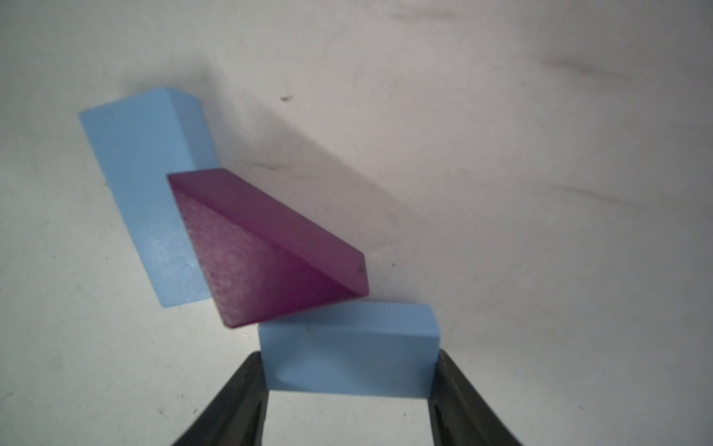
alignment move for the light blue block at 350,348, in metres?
0.000 m left, 0.015 m up

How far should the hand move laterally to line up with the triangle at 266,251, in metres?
0.022 m left

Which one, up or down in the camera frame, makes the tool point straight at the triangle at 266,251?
up

